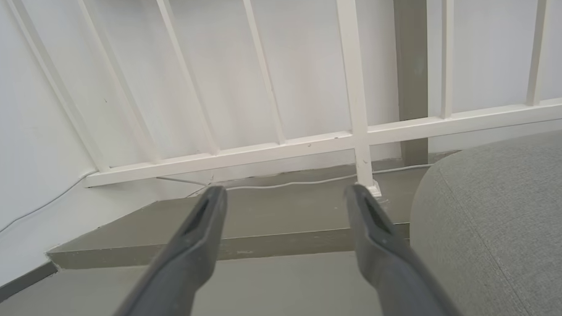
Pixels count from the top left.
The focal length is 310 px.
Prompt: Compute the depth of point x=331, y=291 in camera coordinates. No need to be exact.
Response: roughly 65 centimeters

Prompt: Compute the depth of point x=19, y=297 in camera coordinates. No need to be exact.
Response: roughly 87 centimeters

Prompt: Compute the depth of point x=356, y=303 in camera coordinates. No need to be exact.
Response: roughly 61 centimeters

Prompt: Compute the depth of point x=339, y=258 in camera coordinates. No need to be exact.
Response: roughly 73 centimeters

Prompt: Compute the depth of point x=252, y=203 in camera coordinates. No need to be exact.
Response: roughly 93 centimeters

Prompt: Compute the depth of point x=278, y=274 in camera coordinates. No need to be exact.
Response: roughly 73 centimeters

